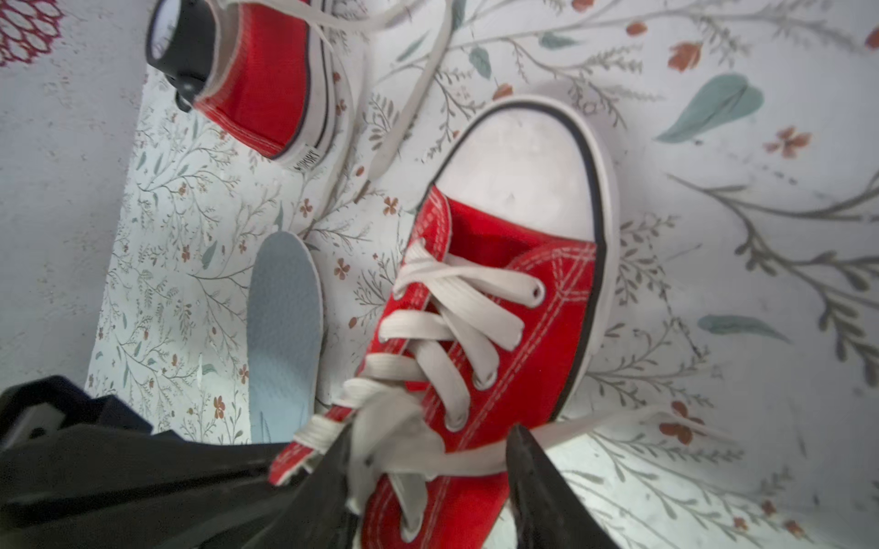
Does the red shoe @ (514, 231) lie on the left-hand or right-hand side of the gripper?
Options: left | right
right
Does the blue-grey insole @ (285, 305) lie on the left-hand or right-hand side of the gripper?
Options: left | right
left
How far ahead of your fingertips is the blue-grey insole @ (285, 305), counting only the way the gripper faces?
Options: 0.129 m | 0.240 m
0.129 m
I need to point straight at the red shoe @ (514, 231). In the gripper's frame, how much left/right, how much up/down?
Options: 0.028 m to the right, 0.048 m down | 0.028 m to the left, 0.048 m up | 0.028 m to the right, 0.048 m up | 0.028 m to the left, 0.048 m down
0.028 m to the right, 0.048 m up
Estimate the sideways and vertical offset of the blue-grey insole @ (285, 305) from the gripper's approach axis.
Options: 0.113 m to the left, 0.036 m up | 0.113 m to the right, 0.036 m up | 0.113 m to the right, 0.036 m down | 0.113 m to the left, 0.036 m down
0.113 m to the left, 0.036 m down
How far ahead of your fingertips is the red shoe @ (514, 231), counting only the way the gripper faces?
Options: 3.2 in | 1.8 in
1.8 in
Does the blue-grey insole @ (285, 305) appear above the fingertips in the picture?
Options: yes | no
yes
